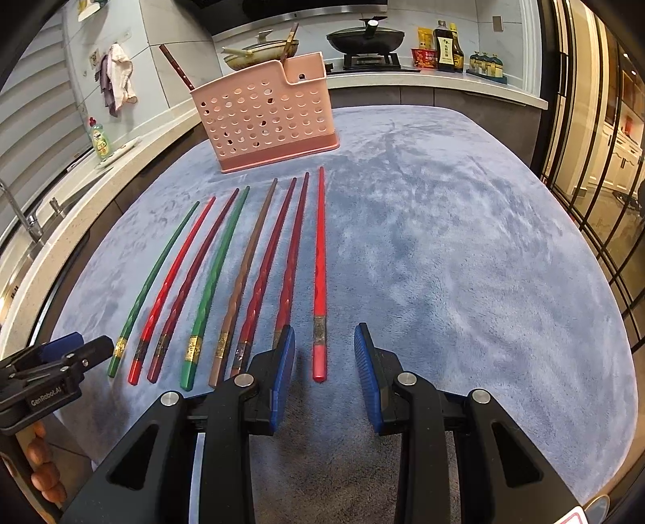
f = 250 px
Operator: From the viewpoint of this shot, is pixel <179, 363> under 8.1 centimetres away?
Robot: no
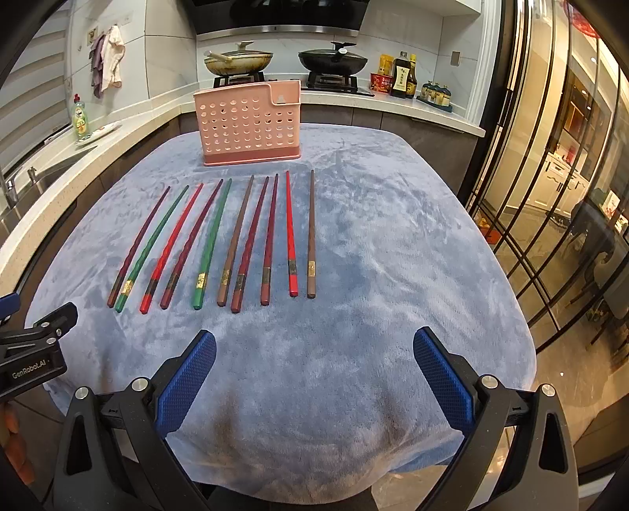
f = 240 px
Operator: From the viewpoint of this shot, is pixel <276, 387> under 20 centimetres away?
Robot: yes
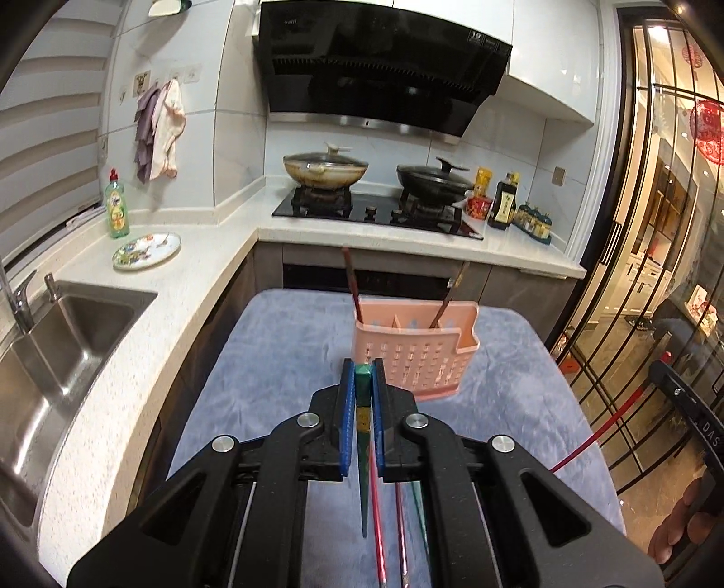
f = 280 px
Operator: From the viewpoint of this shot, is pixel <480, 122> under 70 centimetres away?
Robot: no
